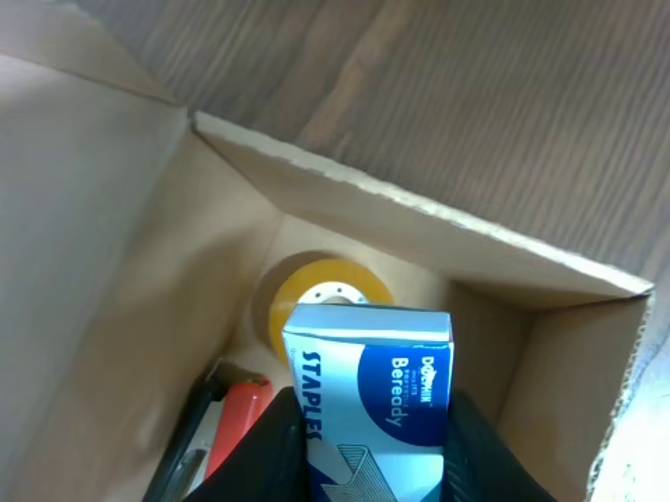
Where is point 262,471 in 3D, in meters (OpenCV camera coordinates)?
(-0.010, 0.032, 0.065)

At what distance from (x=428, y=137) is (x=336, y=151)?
4.7cm

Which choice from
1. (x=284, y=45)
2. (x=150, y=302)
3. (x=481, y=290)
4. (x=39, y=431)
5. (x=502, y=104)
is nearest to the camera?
(x=39, y=431)

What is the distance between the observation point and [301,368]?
0.08 meters

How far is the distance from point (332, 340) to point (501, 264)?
81mm

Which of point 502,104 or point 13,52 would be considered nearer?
point 13,52

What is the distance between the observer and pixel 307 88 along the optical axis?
239mm

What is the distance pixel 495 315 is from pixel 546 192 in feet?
0.21

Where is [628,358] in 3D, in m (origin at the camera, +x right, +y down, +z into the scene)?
(0.071, 0.026, 0.104)

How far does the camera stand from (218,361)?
0.714 ft

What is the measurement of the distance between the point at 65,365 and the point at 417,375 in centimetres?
10.4

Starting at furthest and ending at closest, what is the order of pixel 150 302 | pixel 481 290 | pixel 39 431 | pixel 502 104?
pixel 502 104 → pixel 481 290 → pixel 150 302 → pixel 39 431

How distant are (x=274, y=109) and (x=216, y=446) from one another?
164mm

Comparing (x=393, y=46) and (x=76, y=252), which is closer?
(x=76, y=252)

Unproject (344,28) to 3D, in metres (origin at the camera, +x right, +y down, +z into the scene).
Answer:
(0.006, -0.118, 0.241)

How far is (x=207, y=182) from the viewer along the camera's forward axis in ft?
0.51

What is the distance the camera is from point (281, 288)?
0.20 meters

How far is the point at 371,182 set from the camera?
121 mm

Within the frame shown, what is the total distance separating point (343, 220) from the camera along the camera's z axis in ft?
0.60

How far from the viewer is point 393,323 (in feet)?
0.25

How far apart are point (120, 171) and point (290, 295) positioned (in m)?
0.09

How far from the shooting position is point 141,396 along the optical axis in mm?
168

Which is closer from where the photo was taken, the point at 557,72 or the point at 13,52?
the point at 13,52
